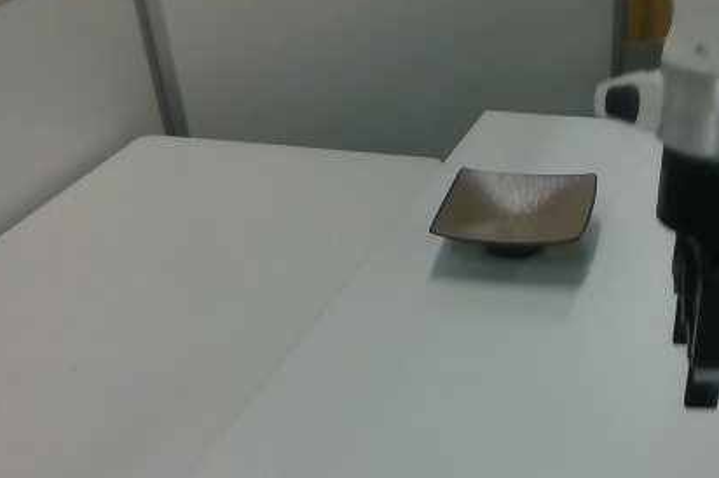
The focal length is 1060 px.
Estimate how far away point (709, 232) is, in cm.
66.6
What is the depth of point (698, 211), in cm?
66.3
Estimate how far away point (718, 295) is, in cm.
65.3
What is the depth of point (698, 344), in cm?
66.7
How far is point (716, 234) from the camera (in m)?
0.666
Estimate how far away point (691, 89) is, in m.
0.625
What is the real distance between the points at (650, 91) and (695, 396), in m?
0.199
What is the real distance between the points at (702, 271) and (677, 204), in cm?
4.5
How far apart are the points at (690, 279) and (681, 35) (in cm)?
15.5
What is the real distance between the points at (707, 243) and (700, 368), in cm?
8.2
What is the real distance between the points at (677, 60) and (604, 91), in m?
0.075
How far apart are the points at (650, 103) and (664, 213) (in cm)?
7.0
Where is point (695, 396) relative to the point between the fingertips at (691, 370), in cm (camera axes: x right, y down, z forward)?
-1.1, 1.9, -5.3
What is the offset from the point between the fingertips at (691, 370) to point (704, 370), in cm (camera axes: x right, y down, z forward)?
-0.8, 0.2, -6.4
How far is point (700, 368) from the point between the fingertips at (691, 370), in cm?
6.5
